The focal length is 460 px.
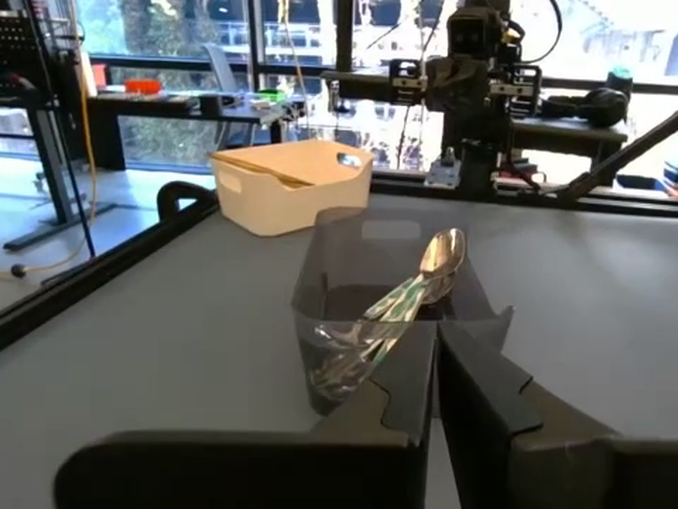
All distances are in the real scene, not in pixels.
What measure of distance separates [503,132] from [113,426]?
0.587 meters

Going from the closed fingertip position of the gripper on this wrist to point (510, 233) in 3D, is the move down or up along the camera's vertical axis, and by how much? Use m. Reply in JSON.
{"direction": "up", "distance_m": 0.047}

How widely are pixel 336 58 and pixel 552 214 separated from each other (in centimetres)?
86.9

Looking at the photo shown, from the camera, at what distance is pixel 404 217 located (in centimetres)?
43.8

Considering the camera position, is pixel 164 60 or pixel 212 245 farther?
pixel 164 60

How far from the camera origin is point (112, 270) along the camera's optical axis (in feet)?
1.590

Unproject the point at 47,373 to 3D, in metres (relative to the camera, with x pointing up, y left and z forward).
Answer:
(-0.087, 0.210, 0.354)

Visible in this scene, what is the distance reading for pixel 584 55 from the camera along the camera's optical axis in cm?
291.0

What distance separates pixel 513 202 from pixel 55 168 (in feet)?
9.411

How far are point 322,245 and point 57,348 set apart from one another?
8.88 inches

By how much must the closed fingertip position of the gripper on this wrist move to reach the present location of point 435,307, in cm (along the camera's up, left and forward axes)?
(-2.7, -6.4, 28.8)

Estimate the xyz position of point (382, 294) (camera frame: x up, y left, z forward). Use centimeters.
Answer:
(-3.9, -4.3, 44.3)

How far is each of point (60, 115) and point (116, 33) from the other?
1.330m

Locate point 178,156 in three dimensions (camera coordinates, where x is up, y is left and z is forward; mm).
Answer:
(768, 1240, 3735)

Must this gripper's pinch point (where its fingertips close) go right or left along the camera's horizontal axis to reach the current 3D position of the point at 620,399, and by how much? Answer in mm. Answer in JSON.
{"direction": "right", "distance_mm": 183}

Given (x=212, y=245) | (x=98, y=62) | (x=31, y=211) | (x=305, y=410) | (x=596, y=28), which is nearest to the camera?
(x=305, y=410)

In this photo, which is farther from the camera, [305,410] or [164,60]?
[164,60]

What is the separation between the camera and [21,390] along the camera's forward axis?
1.106ft

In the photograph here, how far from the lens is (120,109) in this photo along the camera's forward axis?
85.61 inches

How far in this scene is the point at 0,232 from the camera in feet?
9.521

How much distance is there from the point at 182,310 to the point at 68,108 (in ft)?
7.227

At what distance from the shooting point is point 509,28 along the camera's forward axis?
0.539 metres

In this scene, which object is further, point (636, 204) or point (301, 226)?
point (636, 204)

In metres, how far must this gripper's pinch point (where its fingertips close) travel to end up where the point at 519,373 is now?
0.035

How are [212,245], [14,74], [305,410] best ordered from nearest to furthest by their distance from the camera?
[305,410] → [212,245] → [14,74]

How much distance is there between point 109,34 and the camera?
138.65 inches

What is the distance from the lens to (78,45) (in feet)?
7.160
